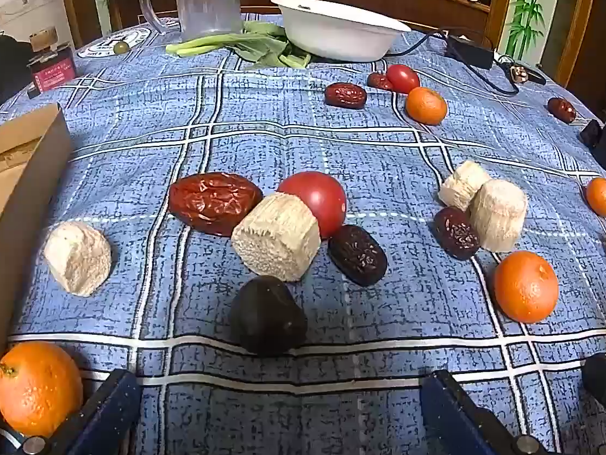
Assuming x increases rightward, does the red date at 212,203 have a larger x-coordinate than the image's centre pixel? no
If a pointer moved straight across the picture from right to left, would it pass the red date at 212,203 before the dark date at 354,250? no
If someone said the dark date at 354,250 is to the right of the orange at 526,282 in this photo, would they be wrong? yes
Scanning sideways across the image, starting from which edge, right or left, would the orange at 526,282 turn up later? left
